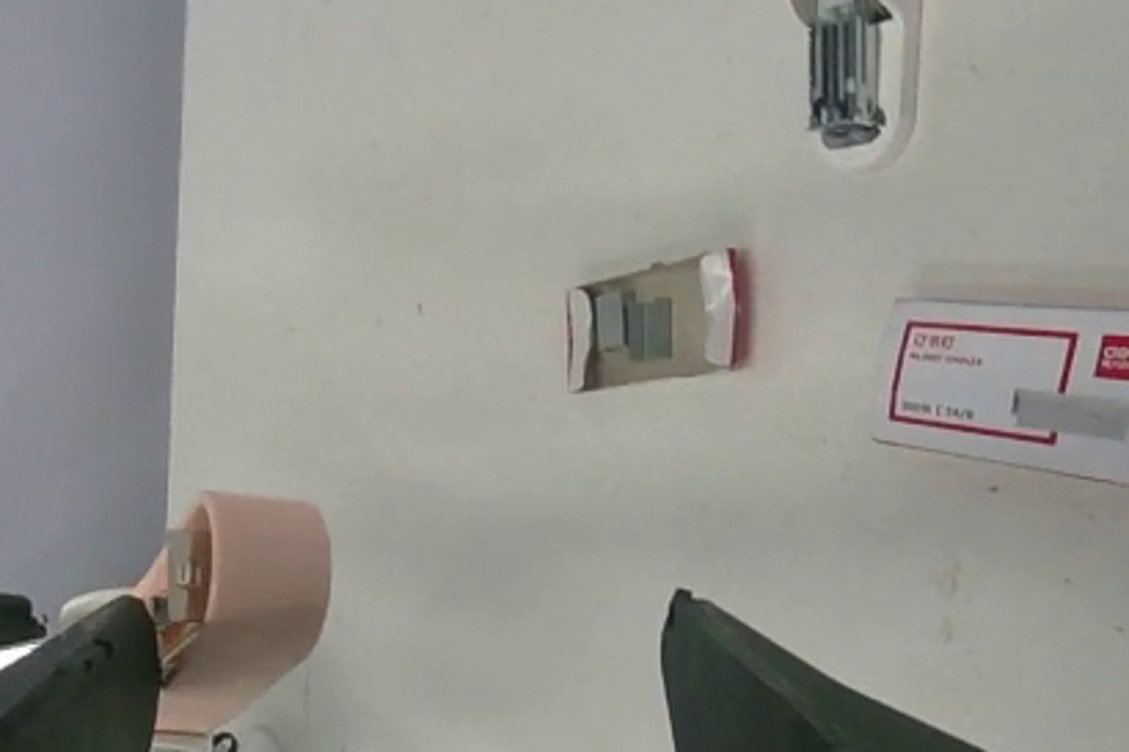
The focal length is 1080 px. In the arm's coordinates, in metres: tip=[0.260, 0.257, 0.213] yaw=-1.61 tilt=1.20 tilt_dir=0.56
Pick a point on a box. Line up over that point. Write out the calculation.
Box: pixel (1033, 387)
Going straight down, the gripper lands at: (1075, 572)
Error right in the picture ≈ -0.003 m
Error up in the picture ≈ 0.045 m
Picture right, in the arm's axes = (cos(yaw), sin(yaw)) = (cos(-1.61), sin(-1.61)) = (-0.039, -0.999)
Picture up, in the arm's axes = (-sin(yaw), cos(yaw)) = (0.999, -0.039)
Move = error right × picture right + error up × picture up = -0.003 × (-0.039, -0.999) + 0.045 × (0.999, -0.039) = (0.045, 0.001) m
Target = tip + move = (0.260, 0.257) + (0.045, 0.001) = (0.305, 0.258) m
Length of the move = √(0.045² + 0.001²) = 0.045 m
Already lined up (within 0.02 m)? 0.045 ≥ 0.02, so no
